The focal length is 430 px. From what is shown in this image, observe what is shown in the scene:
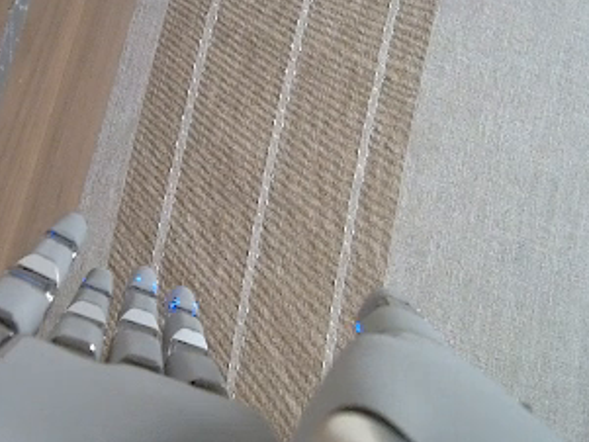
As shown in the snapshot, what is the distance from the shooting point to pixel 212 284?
1.567 ft

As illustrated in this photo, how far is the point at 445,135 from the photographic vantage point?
1.952ft

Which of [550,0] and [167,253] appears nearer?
[167,253]

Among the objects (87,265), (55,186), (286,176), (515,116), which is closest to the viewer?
(55,186)

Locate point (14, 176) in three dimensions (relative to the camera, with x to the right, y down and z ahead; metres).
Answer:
(-0.182, -0.028, 0.254)

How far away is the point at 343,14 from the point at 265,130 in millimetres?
169

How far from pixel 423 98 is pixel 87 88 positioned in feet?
1.316

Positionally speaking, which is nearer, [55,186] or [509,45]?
[55,186]

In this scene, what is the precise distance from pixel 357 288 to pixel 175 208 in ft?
0.746

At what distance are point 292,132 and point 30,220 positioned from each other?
0.320 metres

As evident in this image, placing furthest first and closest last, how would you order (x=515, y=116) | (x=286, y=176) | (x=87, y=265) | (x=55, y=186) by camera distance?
1. (x=515, y=116)
2. (x=286, y=176)
3. (x=87, y=265)
4. (x=55, y=186)

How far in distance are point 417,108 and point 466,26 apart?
0.122 metres

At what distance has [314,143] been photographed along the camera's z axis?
0.542 meters

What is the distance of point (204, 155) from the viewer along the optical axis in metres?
0.498

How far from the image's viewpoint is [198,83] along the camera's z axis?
0.510 metres

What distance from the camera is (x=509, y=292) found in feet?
1.932

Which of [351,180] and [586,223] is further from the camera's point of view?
[586,223]

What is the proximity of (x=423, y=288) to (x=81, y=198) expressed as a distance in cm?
40.7

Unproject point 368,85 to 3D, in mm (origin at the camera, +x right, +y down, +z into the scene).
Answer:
(81, -149, 575)

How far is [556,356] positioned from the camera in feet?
1.951

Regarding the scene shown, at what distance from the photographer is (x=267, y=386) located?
0.479m

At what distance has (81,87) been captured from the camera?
0.356 metres

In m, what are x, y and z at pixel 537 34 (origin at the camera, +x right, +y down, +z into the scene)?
(0.292, -0.214, 0.658)
